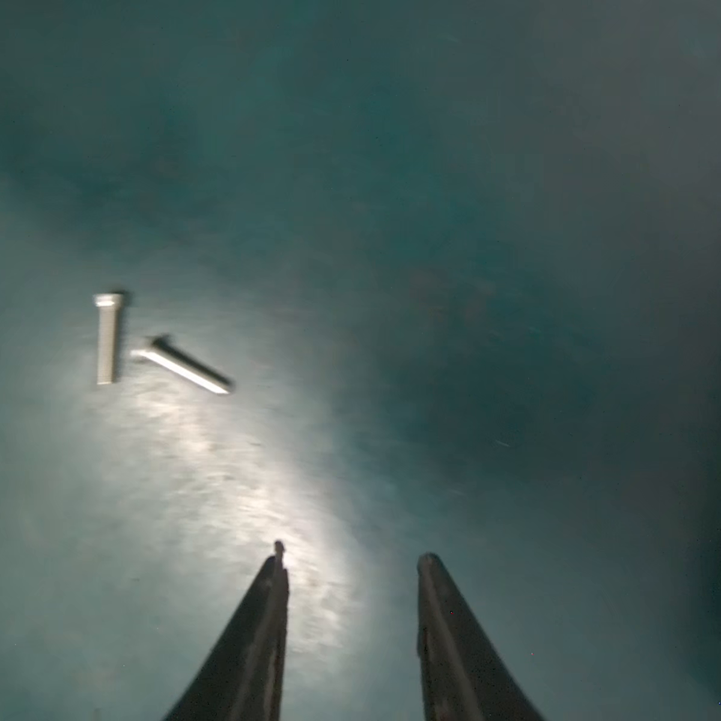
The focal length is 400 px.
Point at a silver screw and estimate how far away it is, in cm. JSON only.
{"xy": [110, 301], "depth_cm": 16.8}
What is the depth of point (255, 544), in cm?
17.2
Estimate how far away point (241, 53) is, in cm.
16.8
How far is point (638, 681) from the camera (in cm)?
17.2
